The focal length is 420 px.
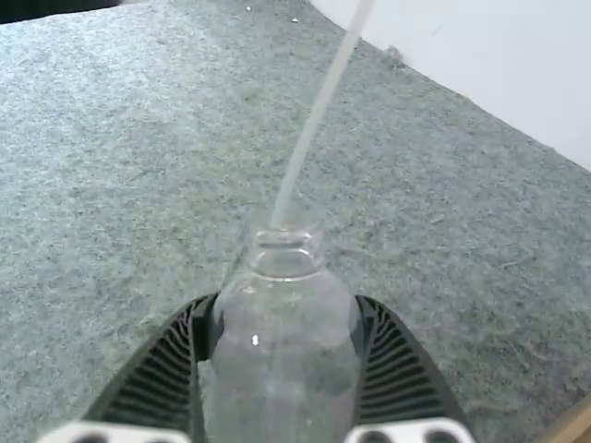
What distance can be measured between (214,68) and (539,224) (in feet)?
0.99

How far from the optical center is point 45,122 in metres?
0.32

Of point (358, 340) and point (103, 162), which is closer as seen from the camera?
point (358, 340)

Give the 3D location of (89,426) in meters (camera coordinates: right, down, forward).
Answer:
(-0.038, 0.037, 0.074)

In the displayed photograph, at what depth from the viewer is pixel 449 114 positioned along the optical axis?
390 millimetres

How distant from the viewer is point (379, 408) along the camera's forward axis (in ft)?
0.27

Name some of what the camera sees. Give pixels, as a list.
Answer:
- clear uncapped bottle [281,378]

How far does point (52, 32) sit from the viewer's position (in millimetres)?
397

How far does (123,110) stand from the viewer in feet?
1.11

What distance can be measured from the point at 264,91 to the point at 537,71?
245 mm

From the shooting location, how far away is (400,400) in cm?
8.5

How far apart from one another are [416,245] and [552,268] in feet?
0.30

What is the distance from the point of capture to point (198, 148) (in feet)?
1.05

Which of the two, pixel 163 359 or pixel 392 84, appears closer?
pixel 163 359

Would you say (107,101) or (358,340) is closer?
(358,340)

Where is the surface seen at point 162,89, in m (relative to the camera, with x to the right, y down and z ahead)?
(-0.120, -0.113, 0.357)

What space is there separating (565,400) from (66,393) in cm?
25.9

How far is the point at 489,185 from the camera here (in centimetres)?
32.7
